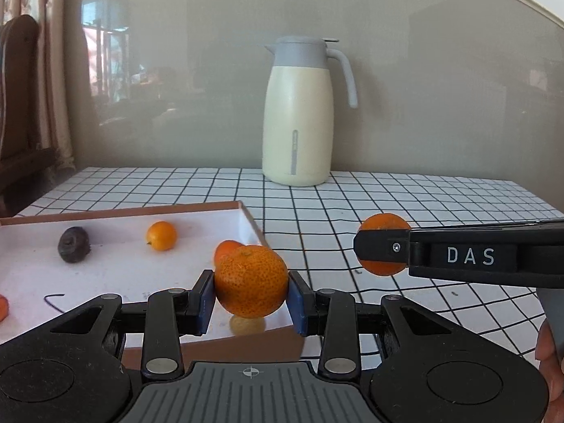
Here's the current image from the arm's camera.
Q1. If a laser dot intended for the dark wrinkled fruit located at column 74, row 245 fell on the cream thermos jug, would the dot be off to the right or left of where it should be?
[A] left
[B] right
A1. B

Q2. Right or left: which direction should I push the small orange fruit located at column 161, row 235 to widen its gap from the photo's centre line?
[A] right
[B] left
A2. B

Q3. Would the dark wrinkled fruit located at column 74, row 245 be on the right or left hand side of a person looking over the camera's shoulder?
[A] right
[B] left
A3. B

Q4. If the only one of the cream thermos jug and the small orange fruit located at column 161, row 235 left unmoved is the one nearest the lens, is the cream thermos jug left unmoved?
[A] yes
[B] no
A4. B

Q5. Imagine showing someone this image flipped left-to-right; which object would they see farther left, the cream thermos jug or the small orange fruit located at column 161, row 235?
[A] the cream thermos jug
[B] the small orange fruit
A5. A

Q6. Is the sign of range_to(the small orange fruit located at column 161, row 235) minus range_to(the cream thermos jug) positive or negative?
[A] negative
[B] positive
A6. A

